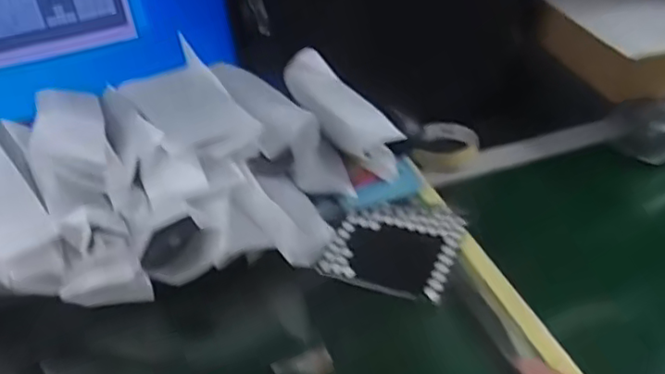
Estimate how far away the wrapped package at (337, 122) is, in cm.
57.0
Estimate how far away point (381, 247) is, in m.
0.509
